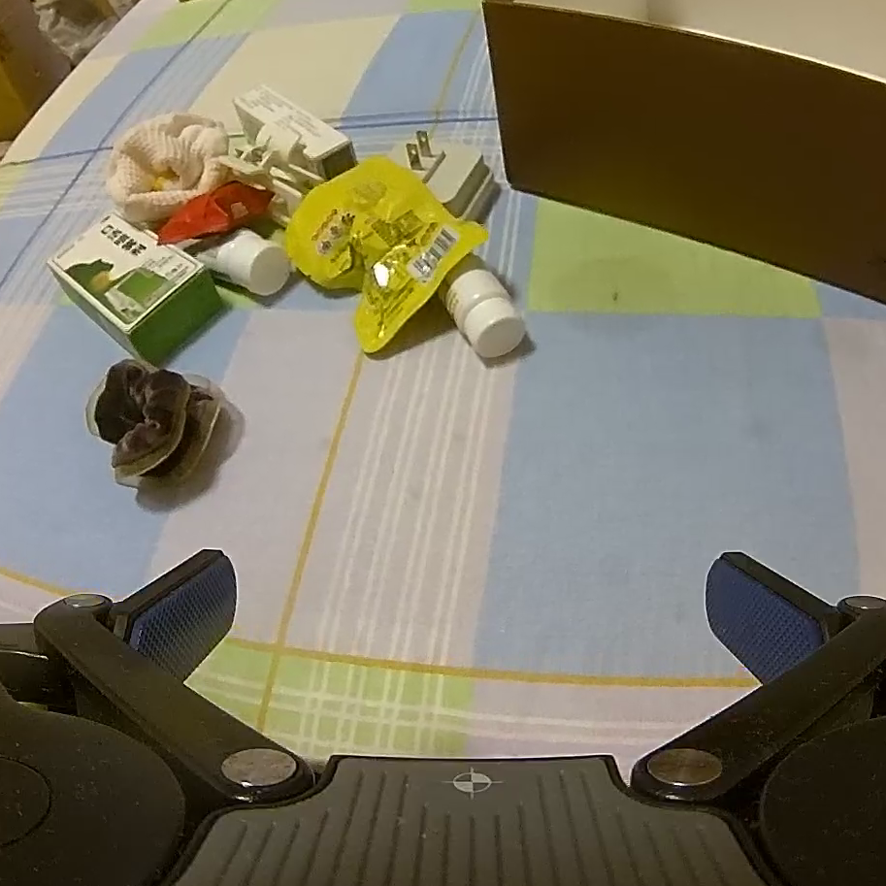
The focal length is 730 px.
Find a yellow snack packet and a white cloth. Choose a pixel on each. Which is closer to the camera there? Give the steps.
Yellow snack packet: at (373, 231), depth ≈ 35.4 cm
White cloth: at (162, 166), depth ≈ 39.4 cm
Comparison: 35.4 < 39.4
Closer to the camera: yellow snack packet
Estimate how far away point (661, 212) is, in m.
0.363
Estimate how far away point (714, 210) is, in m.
0.344
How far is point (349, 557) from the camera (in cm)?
28.2
